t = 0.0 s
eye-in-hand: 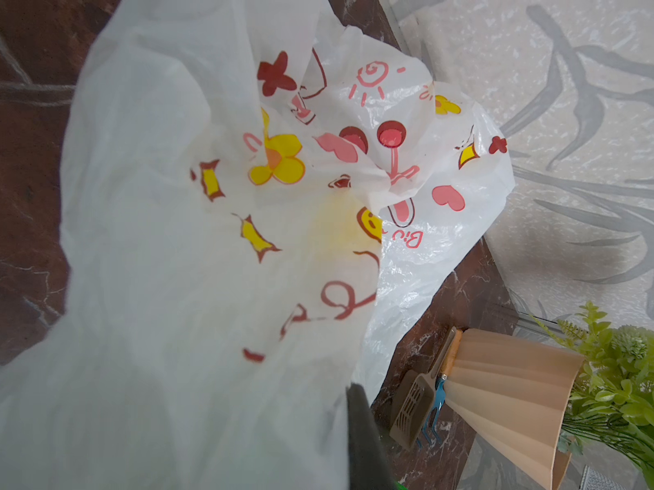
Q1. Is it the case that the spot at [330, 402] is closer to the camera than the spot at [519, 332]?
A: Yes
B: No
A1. A

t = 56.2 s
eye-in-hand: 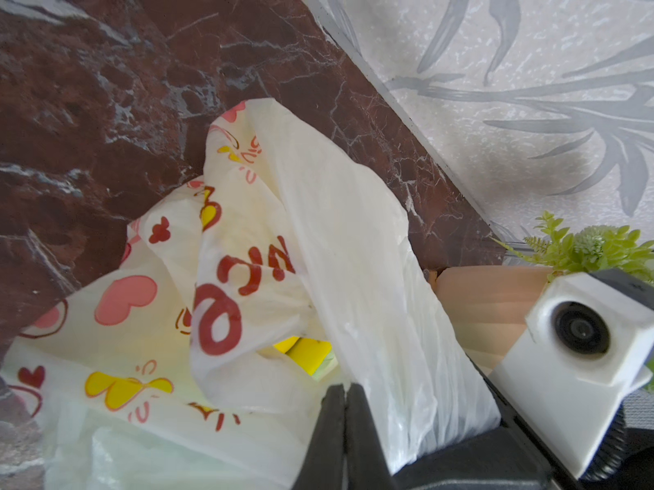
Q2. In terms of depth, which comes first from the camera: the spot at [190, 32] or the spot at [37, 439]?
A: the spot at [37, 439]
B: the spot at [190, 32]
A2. A

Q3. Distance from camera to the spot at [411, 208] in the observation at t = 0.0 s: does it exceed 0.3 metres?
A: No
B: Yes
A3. A

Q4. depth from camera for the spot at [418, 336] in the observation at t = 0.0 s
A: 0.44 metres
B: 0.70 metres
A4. A

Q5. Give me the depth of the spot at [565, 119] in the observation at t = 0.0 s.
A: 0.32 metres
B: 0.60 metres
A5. A

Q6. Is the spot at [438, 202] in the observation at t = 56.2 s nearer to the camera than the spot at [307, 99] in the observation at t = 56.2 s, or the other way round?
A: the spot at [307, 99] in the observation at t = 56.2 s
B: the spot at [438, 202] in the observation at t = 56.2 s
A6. A

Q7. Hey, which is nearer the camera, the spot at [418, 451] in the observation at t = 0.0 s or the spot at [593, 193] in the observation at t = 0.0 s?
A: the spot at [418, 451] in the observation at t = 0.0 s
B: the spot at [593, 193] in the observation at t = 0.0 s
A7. B

